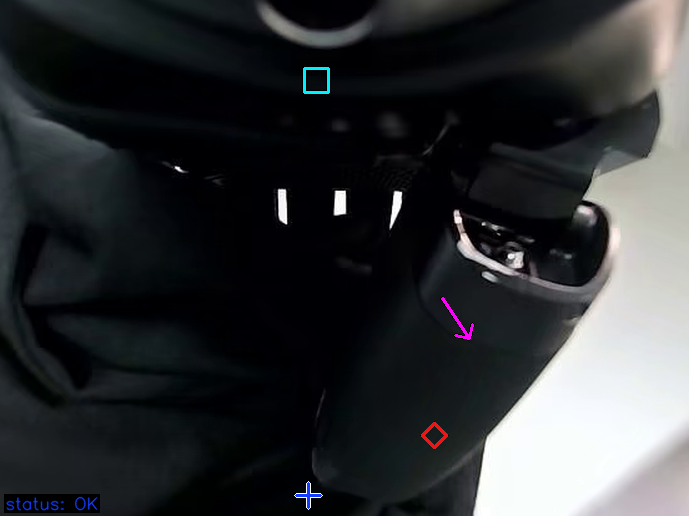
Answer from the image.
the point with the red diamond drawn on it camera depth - 74 millimeters.
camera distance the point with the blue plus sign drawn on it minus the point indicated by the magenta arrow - 45 millimeters.
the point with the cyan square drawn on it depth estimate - 47 millimeters.
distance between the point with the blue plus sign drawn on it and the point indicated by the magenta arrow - 77 millimeters.
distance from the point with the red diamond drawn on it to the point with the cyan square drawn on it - 66 millimeters.
